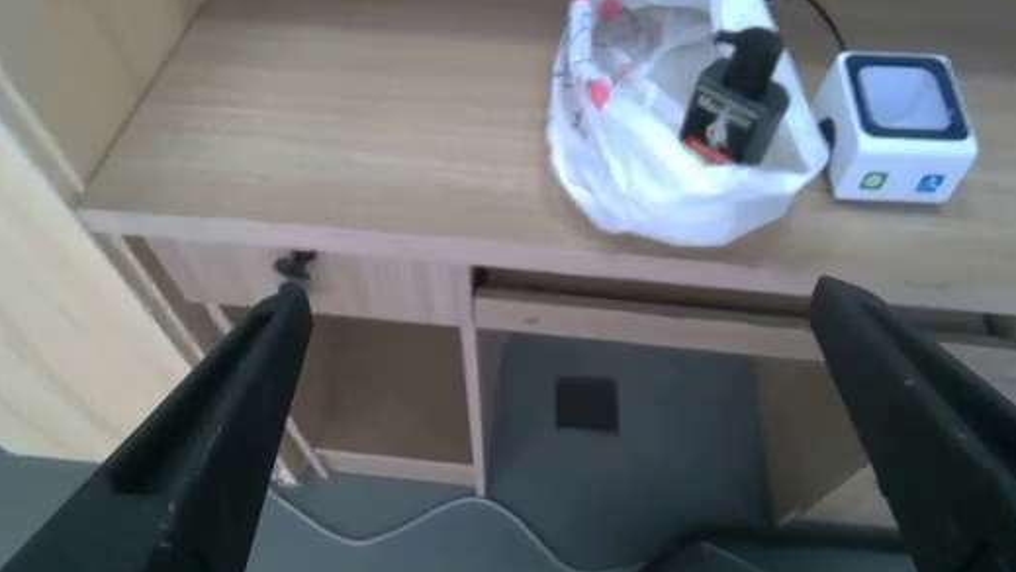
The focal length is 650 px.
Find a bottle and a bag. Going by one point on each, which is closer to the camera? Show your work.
Bottle: pixel (738, 104), depth ≈ 45.1 cm
Bag: pixel (650, 12), depth ≈ 63.9 cm
Compare the depths: 45.1 < 63.9
Answer: bottle
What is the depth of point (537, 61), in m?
0.619
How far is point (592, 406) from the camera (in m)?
1.204
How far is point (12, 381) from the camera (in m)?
0.825
